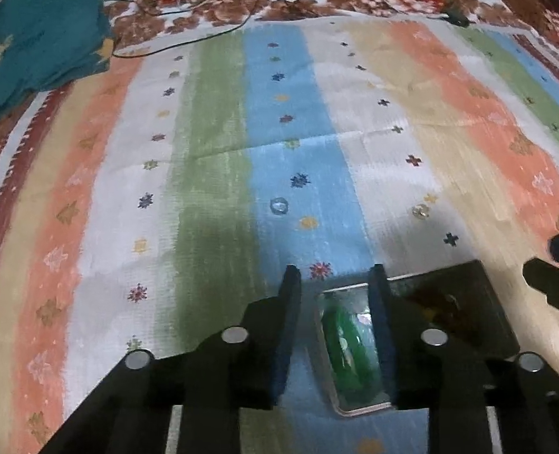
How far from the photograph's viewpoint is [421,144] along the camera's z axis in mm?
379

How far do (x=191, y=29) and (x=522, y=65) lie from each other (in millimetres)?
780

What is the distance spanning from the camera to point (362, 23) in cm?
60.5

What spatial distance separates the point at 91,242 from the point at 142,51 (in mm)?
486

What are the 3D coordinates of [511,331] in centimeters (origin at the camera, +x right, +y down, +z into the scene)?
(16.9, 8.5, 18.9)

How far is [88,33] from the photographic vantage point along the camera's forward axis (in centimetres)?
60.1

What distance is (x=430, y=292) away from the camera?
0.758ft

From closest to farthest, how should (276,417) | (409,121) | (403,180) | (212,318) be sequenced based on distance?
(276,417), (212,318), (403,180), (409,121)

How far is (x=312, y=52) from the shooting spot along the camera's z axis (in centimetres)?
53.1

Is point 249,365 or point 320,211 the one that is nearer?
point 249,365

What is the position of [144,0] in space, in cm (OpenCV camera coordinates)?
(-42.6, -62.7, 71.2)

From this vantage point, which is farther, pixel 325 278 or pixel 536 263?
pixel 325 278

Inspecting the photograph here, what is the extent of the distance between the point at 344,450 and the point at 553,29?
3.949ft

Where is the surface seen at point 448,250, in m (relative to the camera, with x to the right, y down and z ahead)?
(0.171, 0.027, 0.300)

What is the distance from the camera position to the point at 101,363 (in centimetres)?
25.8

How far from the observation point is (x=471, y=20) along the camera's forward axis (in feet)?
2.058

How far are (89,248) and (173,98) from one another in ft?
0.916

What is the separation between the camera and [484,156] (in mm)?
361

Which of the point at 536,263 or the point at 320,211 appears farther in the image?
the point at 320,211

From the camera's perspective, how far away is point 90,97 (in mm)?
522

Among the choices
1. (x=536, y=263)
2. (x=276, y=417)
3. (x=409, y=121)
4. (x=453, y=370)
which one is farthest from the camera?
(x=409, y=121)

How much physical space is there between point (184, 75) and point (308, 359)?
49.8 cm

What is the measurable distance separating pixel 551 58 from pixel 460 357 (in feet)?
3.107
